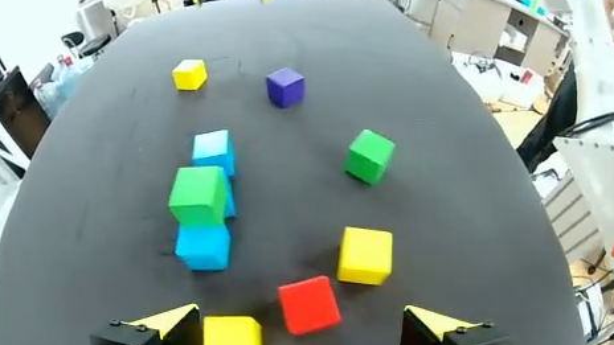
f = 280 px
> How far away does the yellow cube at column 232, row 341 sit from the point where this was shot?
About 14.5 centimetres.
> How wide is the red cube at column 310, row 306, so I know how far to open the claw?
It measures about 3.3 centimetres.
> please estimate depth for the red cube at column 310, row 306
Its depth is about 15.9 centimetres.
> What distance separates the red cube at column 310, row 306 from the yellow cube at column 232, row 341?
They're about 5.1 centimetres apart.
